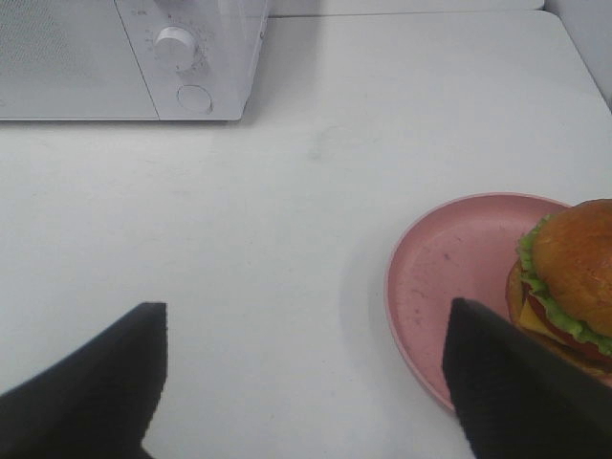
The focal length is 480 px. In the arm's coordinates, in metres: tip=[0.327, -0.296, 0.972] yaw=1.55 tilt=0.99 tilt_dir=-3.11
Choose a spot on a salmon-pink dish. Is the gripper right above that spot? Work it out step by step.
Salmon-pink dish: pixel (449, 269)
Going straight down, the gripper lands: below the picture
Gap right in the picture ≈ 0.111 m
Gap up in the picture ≈ 0.149 m
Picture right, in the arm's axes = (cos(yaw), sin(yaw)) = (cos(1.55), sin(1.55)) = (0.021, 1.000)
Picture up, in the arm's axes = (-sin(yaw), cos(yaw)) = (-1.000, 0.021)
Move = gap right × picture right + gap up × picture up = 0.111 × (0.021, 1.000) + 0.149 × (-1.000, 0.021) = (-0.147, 0.114) m
Goal = tip + move = (0.327, -0.296) + (-0.147, 0.114) = (0.180, -0.182) m
Distance to move = √((-0.147)² + 0.114²) = 0.186 m
Lined up (within 0.02 m)? 0.186 ≥ 0.02, so no
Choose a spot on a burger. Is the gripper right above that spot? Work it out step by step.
Burger: pixel (571, 277)
Going straight down, the gripper lands: below the picture
Gap right in the picture ≈ 0.157 m
Gap up in the picture ≈ 0.094 m
Picture right, in the arm's axes = (cos(yaw), sin(yaw)) = (cos(1.55), sin(1.55)) = (0.021, 1.000)
Picture up, in the arm's axes = (-sin(yaw), cos(yaw)) = (-1.000, 0.021)
Move = gap right × picture right + gap up × picture up = 0.157 × (0.021, 1.000) + 0.094 × (-1.000, 0.021) = (-0.091, 0.159) m
Goal = tip + move = (0.327, -0.296) + (-0.091, 0.159) = (0.236, -0.137) m
Distance to move = √((-0.091)² + 0.159²) = 0.183 m
Lined up (within 0.02 m)? 0.183 ≥ 0.02, so no
